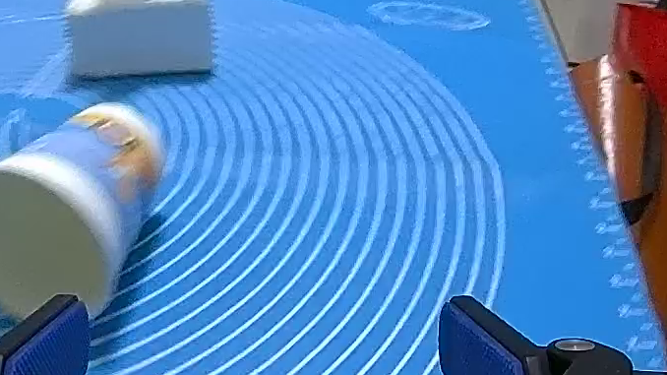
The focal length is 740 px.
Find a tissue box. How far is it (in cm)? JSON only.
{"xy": [154, 28], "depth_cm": 43.7}
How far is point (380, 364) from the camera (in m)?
0.259
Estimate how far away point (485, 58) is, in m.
0.486
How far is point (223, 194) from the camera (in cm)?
34.9
